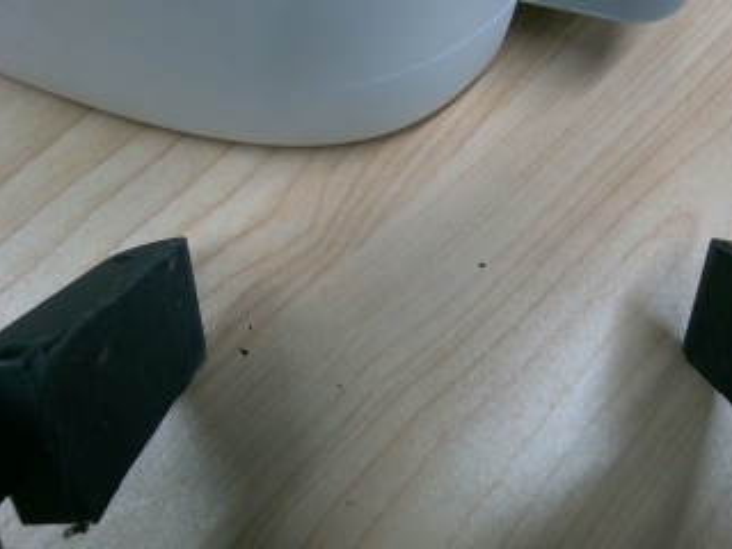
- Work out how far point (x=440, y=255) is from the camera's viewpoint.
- Estimated at 4.0 in.
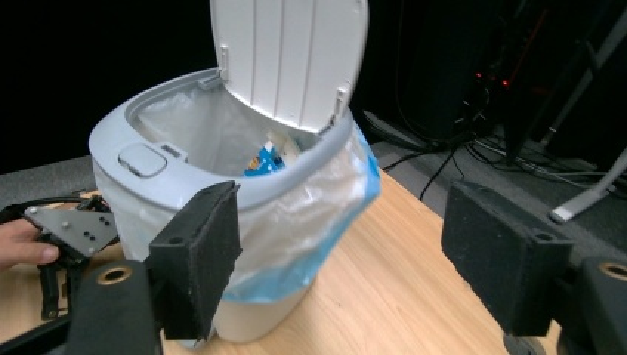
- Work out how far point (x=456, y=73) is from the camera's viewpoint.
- Estimated at 61.5 in.
